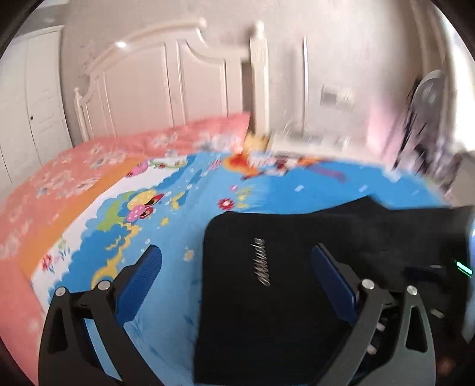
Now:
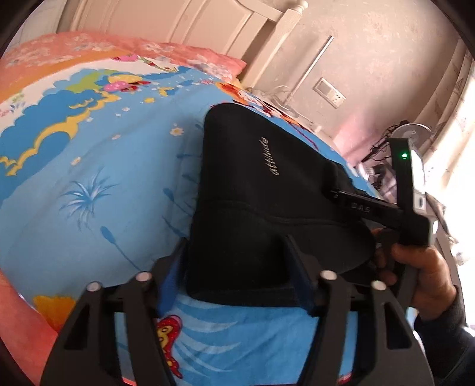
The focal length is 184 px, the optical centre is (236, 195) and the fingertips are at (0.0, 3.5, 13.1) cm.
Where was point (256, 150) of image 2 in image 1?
[247, 261]
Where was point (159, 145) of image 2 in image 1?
[177, 276]
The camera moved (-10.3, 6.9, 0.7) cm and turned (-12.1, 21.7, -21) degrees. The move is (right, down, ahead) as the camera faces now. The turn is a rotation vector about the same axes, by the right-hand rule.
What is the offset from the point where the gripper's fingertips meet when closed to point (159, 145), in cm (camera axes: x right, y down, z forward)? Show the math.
In image 1: (177, 276)
Lens distortion: too large to triangulate
Depth by eye ≈ 18.1 cm
Right of the camera ≈ -8.3 cm
Down from the camera ≈ -5.4 cm
Offset = (right, down, depth) - fingertips = (-8.3, -5.4, 18.1) - (0.0, 3.5, 13.1) = (-8.3, -8.9, 5.0) cm
Between the fingers? no
